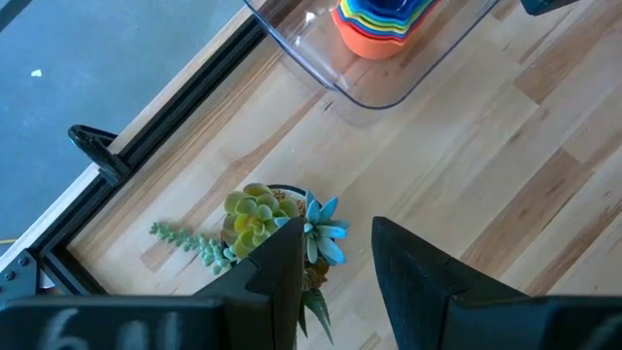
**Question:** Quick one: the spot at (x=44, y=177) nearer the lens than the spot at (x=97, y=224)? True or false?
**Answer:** False

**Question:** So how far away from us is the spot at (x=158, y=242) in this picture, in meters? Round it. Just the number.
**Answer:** 0.35

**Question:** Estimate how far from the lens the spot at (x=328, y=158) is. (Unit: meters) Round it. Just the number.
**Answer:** 0.34

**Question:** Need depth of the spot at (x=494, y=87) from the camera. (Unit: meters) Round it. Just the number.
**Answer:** 0.34

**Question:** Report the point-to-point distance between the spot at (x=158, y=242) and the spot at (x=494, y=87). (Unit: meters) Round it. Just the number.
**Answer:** 0.41

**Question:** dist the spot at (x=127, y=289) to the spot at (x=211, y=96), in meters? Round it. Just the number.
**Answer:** 0.23

